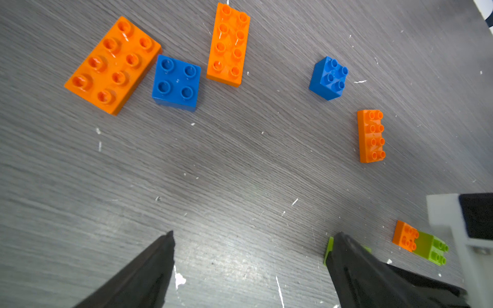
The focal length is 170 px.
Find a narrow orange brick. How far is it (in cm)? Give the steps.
Location: (228, 44)
Edges: (211, 42), (246, 47)
Size in pixels = sqrt((246 - 211)^2 + (47 - 42)^2) = 35 px
True size: about 3.1 cm
Distance = focal length * true size / size in pixels = 170 * 3.1 / 35 = 15.1 cm
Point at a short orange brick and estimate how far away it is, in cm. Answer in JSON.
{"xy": [371, 136], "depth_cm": 22.0}
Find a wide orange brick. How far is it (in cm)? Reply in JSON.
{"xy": [112, 65], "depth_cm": 12.5}
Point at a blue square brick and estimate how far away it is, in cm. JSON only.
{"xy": [176, 83], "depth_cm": 13.1}
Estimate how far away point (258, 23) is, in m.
0.178
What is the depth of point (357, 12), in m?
0.231
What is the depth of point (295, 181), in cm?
19.0
